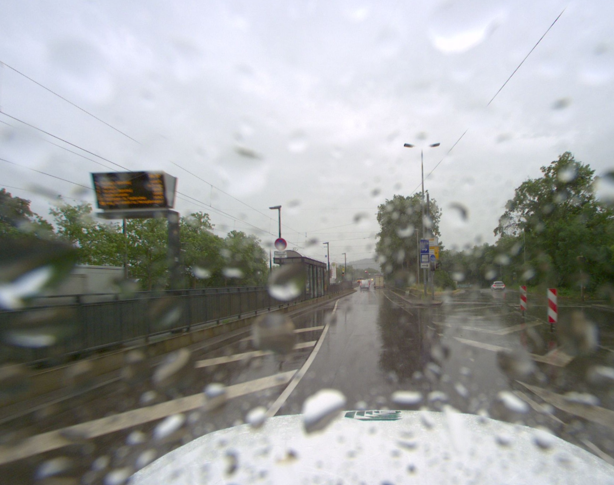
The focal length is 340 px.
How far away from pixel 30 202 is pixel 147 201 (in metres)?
40.6

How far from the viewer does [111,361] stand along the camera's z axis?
5967 mm

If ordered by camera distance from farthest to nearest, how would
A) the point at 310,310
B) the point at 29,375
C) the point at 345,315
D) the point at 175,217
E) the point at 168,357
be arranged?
the point at 345,315 > the point at 310,310 > the point at 175,217 > the point at 168,357 > the point at 29,375

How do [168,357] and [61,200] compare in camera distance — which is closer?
[168,357]

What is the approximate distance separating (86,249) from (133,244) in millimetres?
14934

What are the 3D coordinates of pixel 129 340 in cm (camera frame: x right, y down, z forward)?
(-305, 175, 660)

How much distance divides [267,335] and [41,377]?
5.89m

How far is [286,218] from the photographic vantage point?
16709 millimetres

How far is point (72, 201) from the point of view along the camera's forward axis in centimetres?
4021

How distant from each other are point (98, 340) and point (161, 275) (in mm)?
49287

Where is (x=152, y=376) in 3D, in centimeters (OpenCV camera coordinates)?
(-250, 223, 607)

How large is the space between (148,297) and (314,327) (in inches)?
222

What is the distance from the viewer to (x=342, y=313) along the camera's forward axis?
55.6 m

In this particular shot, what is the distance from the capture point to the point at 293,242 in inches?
655

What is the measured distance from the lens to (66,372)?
5174 millimetres

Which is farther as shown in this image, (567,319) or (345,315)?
(345,315)

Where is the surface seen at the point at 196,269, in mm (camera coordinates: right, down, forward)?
(-17868, 4832, 62241)

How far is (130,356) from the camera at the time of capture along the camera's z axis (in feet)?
20.9

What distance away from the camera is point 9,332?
186 inches

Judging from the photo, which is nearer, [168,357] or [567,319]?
[168,357]

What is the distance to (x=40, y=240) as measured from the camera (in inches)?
1466

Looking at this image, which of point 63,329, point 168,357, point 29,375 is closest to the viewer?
point 29,375

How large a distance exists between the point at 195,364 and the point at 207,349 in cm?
112
